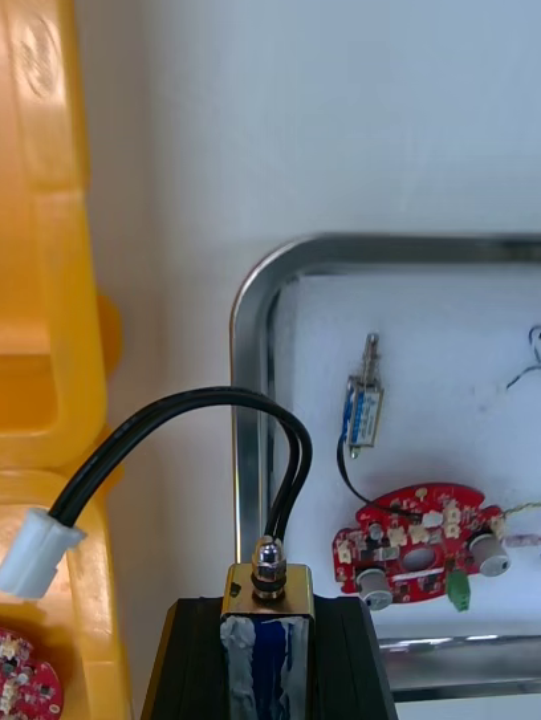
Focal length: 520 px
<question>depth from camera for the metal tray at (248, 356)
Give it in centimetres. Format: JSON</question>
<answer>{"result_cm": 21.4}</answer>
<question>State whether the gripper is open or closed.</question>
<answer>Closed around an object</answer>
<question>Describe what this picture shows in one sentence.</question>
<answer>A gripper holds a small metal component with black wires and a white connector, next to yellow-orange bins and a metal-rimmed tray containing a red circuit board and a similar small component.</answer>
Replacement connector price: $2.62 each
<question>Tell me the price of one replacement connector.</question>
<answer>One replacement connector costs $2.62.</answer>
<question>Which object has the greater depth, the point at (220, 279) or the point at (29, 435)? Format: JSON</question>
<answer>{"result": "point at (220, 279)"}</answer>
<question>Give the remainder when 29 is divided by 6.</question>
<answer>5</answer>
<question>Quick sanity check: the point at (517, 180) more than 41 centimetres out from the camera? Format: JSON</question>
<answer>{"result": false}</answer>
